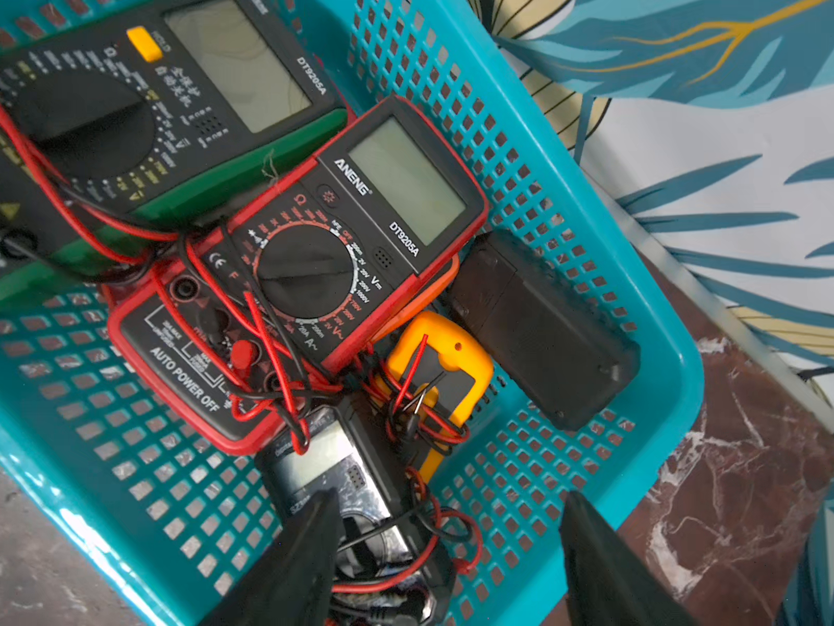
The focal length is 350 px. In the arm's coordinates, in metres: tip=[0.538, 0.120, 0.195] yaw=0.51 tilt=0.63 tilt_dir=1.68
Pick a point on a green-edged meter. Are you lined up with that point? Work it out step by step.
Green-edged meter: at (170, 108)
Going straight down, the gripper lands at: (394, 423)
Gap right in the image ≈ -0.107 m
Gap up in the image ≈ 0.138 m
Image right, in the arm's axes = (cos(yaw), sin(yaw)) = (cos(0.51), sin(0.51)) = (0.873, 0.488)
Image up, in the arm's axes = (-sin(yaw), cos(yaw)) = (-0.488, 0.873)
Move = gap right · image right + gap up · image up = -0.107 · (0.873, 0.488) + 0.138 · (-0.488, 0.873) = (-0.161, 0.068) m
Target = tip + move = (0.538, 0.120) + (-0.161, 0.068) = (0.377, 0.188) m
Length of the move = √((-0.161)² + 0.068²) = 0.175 m
Lined up (within 0.02 m)? 0.175 ≥ 0.02, so no
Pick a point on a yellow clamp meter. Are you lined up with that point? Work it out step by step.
Yellow clamp meter: at (440, 368)
Going straight down, the gripper lands at: (394, 423)
Gap right in the image ≈ 0.030 m
Gap up in the image ≈ 0.029 m
Image right, in the arm's axes = (cos(yaw), sin(yaw)) = (cos(0.51), sin(0.51)) = (0.873, 0.488)
Image up, in the arm's axes = (-sin(yaw), cos(yaw)) = (-0.488, 0.873)
Move = gap right · image right + gap up · image up = 0.030 · (0.873, 0.488) + 0.029 · (-0.488, 0.873) = (0.012, 0.040) m
Target = tip + move = (0.538, 0.120) + (0.012, 0.040) = (0.550, 0.160) m
Length of the move = √(0.012² + 0.040²) = 0.042 m
Lined up (within 0.02 m)? 0.042 ≥ 0.02, so no
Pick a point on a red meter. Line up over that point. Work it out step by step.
Red meter: at (321, 261)
Going straight down, the gripper lands at: (394, 423)
Gap right in the image ≈ -0.042 m
Gap up in the image ≈ 0.081 m
Image right, in the arm's axes = (cos(yaw), sin(yaw)) = (cos(0.51), sin(0.51)) = (0.873, 0.488)
Image up, in the arm's axes = (-sin(yaw), cos(yaw)) = (-0.488, 0.873)
Move = gap right · image right + gap up · image up = -0.042 · (0.873, 0.488) + 0.081 · (-0.488, 0.873) = (-0.076, 0.050) m
Target = tip + move = (0.538, 0.120) + (-0.076, 0.050) = (0.462, 0.170) m
Length of the move = √((-0.076)² + 0.050²) = 0.091 m
Lined up before moving (within 0.02 m)? 0.091 ≥ 0.02, so no
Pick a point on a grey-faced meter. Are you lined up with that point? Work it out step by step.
Grey-faced meter: at (327, 460)
Going straight down, the gripper lands at: (394, 423)
Gap right in the image ≈ -0.037 m
Gap up in the image ≈ -0.015 m
Image right, in the arm's axes = (cos(yaw), sin(yaw)) = (cos(0.51), sin(0.51)) = (0.873, 0.488)
Image up, in the arm's axes = (-sin(yaw), cos(yaw)) = (-0.488, 0.873)
Move = gap right · image right + gap up · image up = -0.037 · (0.873, 0.488) + (-0.015) · (-0.488, 0.873) = (-0.025, -0.031) m
Target = tip + move = (0.538, 0.120) + (-0.025, -0.031) = (0.513, 0.089) m
Length of the move = √((-0.025)² + (-0.031)²) = 0.040 m
Lined up (within 0.02 m)? 0.040 ≥ 0.02, so no
